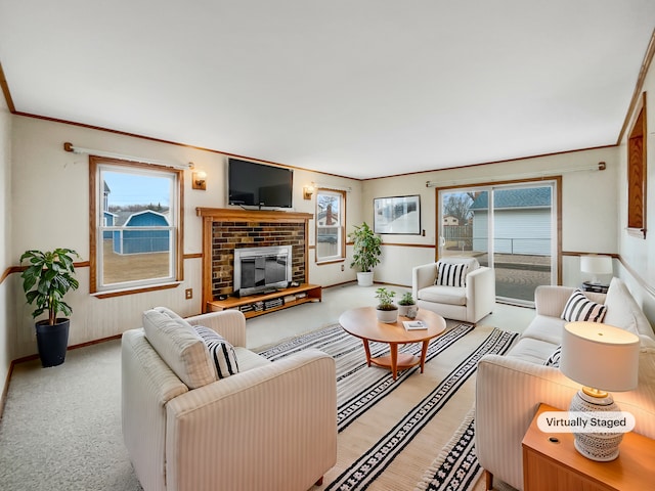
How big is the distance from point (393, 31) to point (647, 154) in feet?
6.30

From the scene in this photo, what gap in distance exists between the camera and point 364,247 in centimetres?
641

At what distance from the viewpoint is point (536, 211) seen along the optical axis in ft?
15.7

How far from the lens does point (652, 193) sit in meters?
1.94

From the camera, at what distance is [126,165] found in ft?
11.8

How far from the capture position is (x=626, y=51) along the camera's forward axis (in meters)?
1.98

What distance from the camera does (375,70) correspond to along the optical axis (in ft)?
7.18

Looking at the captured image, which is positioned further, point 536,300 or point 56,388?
point 536,300

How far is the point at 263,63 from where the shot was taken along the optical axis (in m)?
2.12

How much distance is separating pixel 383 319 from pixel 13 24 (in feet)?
10.1

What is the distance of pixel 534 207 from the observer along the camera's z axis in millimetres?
4805

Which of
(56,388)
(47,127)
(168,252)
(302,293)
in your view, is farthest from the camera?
(302,293)

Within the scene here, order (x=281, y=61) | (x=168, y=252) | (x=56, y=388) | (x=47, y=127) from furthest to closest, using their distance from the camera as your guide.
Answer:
(x=168, y=252) → (x=47, y=127) → (x=56, y=388) → (x=281, y=61)

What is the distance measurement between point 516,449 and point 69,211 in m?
4.08

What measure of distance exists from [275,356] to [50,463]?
1653mm

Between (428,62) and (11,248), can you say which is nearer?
(428,62)

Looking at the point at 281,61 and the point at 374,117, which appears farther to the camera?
the point at 374,117

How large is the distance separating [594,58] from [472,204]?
3471 mm

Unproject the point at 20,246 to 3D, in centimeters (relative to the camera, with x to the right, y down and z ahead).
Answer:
(-284, 0, 295)

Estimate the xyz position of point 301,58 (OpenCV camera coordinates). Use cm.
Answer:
(-17, -120, 205)

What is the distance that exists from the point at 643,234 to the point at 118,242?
4.80 metres

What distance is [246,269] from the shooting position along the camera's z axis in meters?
4.60

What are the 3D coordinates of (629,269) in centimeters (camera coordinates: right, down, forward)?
(287, 23, 302)
